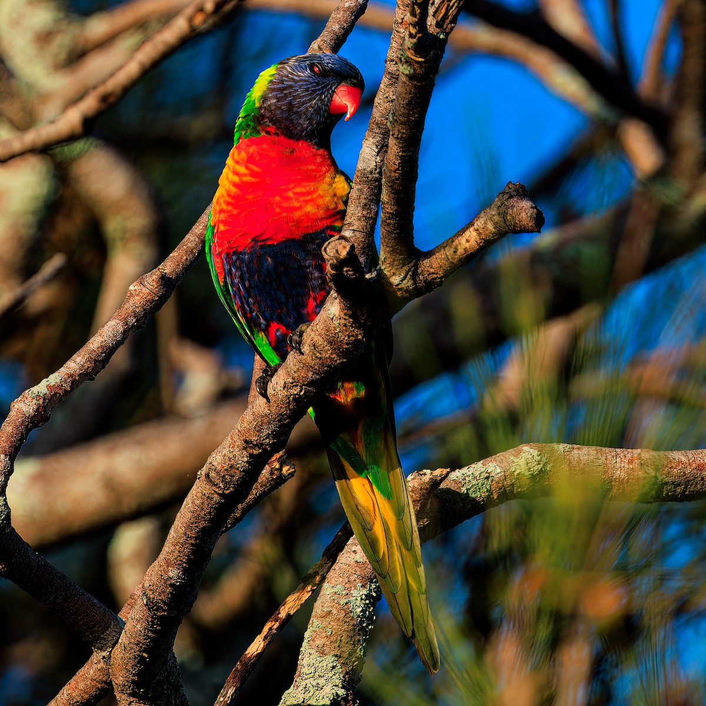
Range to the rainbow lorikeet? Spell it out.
Four hundred eighty-one millimetres
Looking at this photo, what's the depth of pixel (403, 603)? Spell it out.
Three hundred eighty-two millimetres
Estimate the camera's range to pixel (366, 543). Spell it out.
Four hundred nine millimetres
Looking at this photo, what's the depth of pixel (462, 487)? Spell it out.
Three hundred seventy-five millimetres
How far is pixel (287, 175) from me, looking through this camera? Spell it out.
Four hundred sixty-eight millimetres
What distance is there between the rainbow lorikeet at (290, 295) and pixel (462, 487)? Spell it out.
One hundred forty-four millimetres
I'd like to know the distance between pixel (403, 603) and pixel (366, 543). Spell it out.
Thirty-three millimetres
